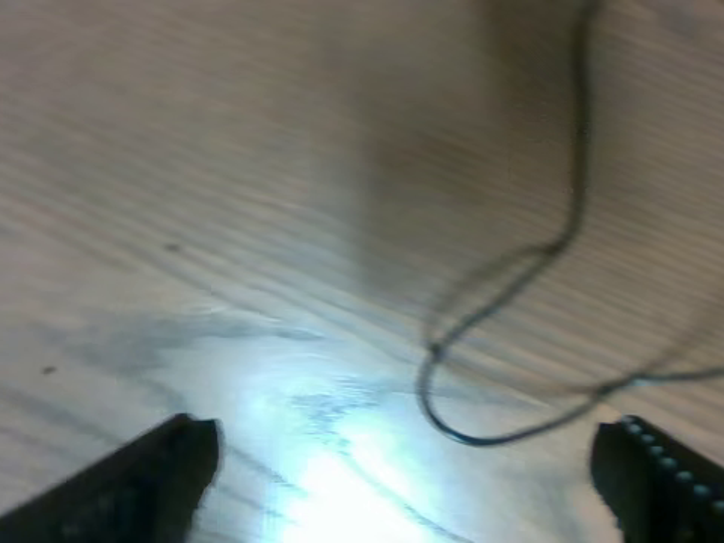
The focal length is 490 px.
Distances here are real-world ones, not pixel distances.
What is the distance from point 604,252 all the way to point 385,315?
4.11 inches

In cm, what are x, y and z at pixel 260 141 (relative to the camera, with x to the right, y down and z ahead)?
(-4.4, -5.8, 22.1)

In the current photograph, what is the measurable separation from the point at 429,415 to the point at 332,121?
0.460 feet

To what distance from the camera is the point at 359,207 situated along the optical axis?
220mm

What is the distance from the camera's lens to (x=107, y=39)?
0.732 feet

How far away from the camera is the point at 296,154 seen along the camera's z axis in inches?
8.69

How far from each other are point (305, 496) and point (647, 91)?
0.244 m

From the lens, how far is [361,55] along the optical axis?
0.217 metres

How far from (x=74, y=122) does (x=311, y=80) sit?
0.105m

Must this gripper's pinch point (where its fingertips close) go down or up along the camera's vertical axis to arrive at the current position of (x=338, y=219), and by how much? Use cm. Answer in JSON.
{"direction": "up", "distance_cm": 5.7}

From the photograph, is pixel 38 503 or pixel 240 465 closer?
pixel 38 503

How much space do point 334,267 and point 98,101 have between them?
0.126m

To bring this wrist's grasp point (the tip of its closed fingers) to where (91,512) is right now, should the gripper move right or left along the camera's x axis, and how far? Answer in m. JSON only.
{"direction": "left", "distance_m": 0.043}

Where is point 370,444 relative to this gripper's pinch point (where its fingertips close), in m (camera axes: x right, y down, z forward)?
(-0.004, 0.046, 0.132)

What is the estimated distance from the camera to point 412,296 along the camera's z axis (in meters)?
0.221

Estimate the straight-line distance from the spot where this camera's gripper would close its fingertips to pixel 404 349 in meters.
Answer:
0.129

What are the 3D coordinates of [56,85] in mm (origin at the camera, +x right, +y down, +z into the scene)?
(-133, -81, 225)

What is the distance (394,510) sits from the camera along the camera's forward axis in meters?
0.229

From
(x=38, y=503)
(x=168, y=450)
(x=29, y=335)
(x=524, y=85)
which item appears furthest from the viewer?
(x=29, y=335)

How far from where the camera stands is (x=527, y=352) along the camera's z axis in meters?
0.220

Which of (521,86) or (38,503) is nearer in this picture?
(38,503)

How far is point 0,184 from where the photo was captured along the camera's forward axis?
0.229 metres

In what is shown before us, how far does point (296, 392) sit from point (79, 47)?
17.9 centimetres

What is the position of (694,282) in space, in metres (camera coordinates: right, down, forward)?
(0.155, 0.005, 0.213)

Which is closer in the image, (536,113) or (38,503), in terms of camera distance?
(38,503)

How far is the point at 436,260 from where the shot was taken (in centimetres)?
22.0

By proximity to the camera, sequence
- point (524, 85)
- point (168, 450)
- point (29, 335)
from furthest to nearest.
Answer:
point (29, 335) → point (524, 85) → point (168, 450)
